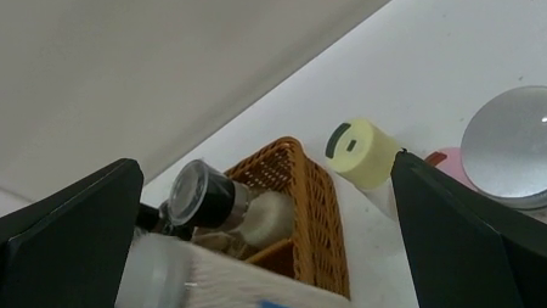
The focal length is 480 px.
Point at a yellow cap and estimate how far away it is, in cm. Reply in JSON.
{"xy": [359, 151], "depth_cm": 34.9}
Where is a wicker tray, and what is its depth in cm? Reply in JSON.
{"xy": [310, 257], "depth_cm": 40.1}
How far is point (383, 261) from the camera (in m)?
0.41
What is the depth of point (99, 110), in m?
0.80
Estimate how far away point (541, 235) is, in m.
0.08
